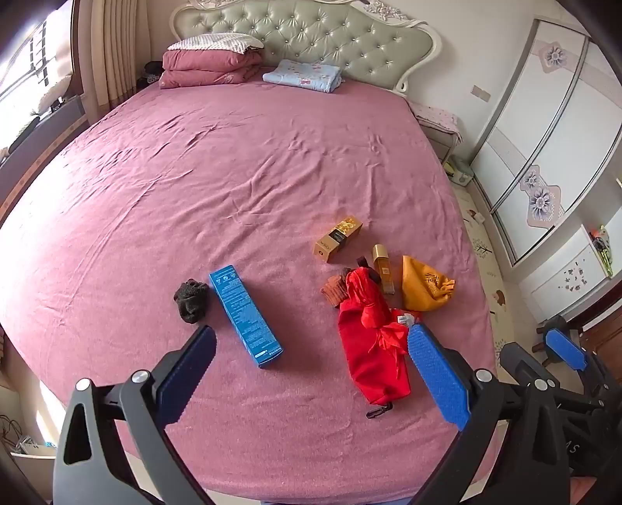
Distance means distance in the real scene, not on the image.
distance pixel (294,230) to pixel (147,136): 77.6 cm.
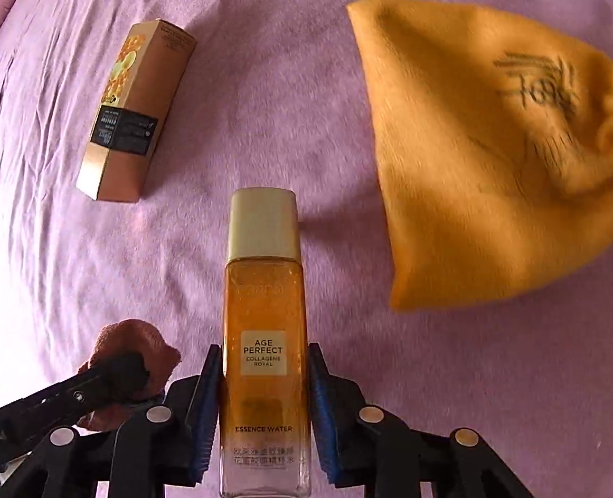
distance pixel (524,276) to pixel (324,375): 7.8 cm.
